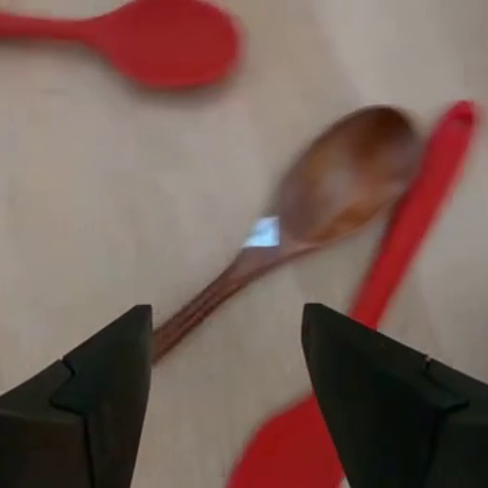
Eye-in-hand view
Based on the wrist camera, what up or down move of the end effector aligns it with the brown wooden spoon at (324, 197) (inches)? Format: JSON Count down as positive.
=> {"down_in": -0.5}
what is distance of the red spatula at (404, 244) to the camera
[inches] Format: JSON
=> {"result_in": 7.0}
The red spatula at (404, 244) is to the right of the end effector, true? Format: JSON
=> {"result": true}
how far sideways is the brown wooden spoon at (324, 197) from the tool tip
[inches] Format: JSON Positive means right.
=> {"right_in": 1.8}
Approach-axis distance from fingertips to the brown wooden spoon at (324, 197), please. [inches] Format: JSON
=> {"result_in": 3.1}
